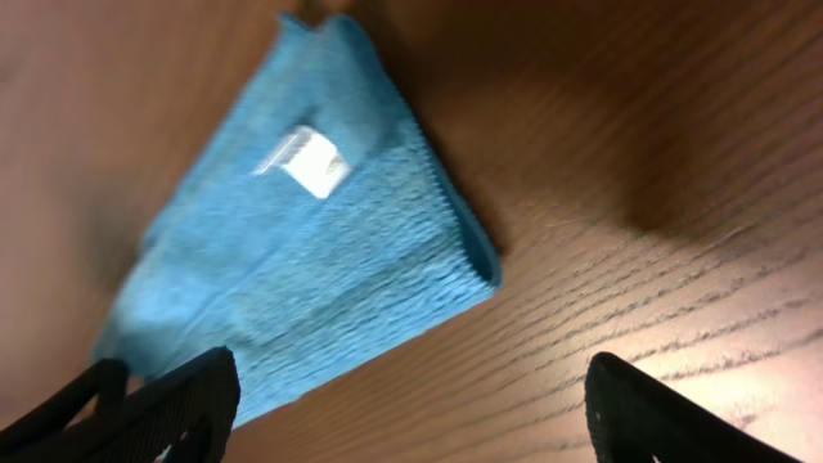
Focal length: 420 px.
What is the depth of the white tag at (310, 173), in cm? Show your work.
True span: about 2.9 cm
Endpoints: (278, 144), (331, 192)
Apparent span = sqrt((331 - 278)^2 + (192 - 144)^2) = 72 px
Distance from the camera = focal length * true span / apparent span = 420 * 2.9 / 72 = 16.9 cm
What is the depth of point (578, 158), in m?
0.125
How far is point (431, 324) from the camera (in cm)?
16.3
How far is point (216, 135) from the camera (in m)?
0.204
